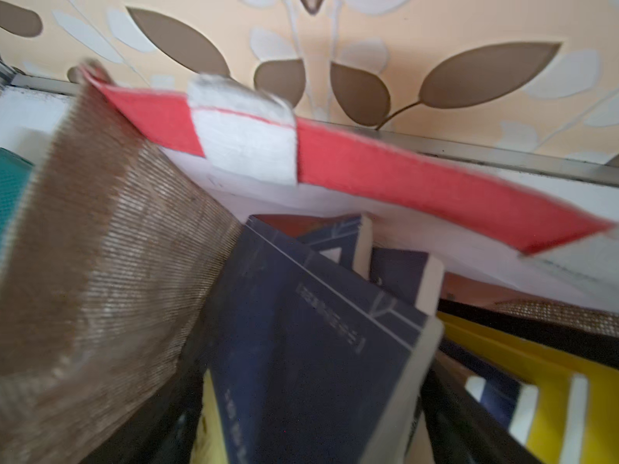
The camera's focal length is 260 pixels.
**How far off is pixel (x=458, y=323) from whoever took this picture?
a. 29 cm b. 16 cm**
b

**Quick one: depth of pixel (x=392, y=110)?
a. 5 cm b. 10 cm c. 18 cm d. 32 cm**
d

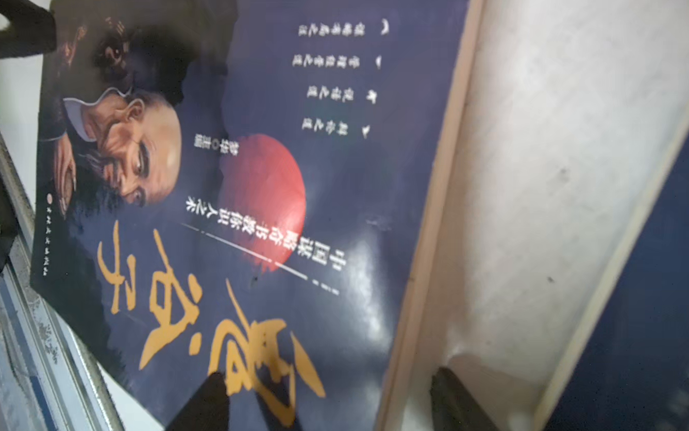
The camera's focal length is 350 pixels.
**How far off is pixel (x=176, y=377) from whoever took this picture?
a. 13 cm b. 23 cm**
a

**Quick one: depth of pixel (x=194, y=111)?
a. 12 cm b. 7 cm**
a

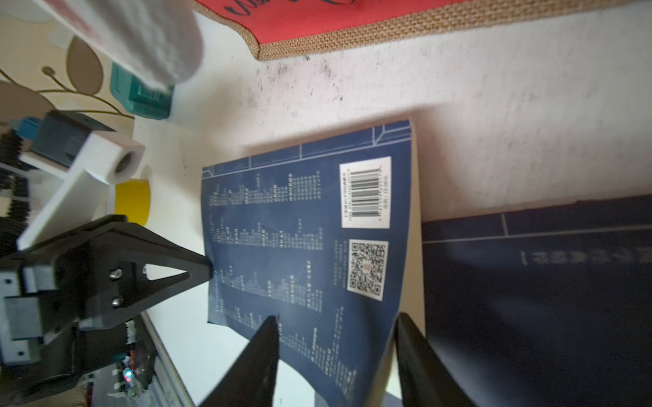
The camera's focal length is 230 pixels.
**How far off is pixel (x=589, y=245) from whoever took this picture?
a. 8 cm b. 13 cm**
a

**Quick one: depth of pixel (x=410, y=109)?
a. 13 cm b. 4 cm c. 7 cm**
a

